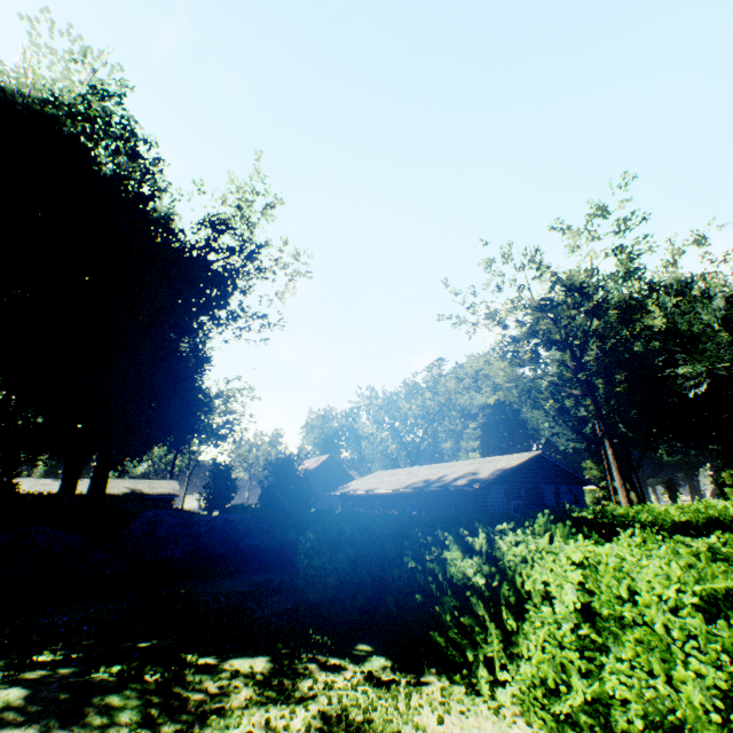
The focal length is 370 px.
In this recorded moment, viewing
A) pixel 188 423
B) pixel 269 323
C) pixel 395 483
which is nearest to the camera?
pixel 269 323

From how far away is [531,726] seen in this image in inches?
193

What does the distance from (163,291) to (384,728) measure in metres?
30.5

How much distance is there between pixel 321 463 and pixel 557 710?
61.1 metres

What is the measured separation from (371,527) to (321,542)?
1333mm

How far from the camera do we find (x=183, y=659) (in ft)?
21.0

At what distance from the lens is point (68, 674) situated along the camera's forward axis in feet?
19.3

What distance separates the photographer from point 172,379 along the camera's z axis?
3850cm

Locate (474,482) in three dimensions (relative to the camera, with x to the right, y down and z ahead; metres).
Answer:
(6.53, 7.01, 22.11)

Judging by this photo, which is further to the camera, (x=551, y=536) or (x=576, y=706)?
(x=551, y=536)

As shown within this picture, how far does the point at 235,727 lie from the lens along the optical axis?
485 centimetres

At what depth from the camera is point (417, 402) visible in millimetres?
55500

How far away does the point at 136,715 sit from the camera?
4.96 metres

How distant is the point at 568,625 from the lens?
15.7 ft

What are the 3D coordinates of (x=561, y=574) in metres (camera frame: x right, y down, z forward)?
(2.72, 2.89, 5.10)

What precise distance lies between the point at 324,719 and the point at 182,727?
1.83 meters

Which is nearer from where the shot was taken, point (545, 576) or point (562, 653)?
point (562, 653)

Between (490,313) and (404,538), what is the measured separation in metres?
32.2

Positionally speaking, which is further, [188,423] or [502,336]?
[188,423]

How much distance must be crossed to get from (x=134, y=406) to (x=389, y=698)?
143 feet

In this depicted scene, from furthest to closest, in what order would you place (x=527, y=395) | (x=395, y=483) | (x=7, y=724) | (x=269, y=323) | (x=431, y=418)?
(x=527, y=395) → (x=431, y=418) → (x=395, y=483) → (x=269, y=323) → (x=7, y=724)

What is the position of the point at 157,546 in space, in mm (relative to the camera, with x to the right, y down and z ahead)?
(-8907, 7687, 15617)

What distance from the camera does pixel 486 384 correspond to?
3095 inches
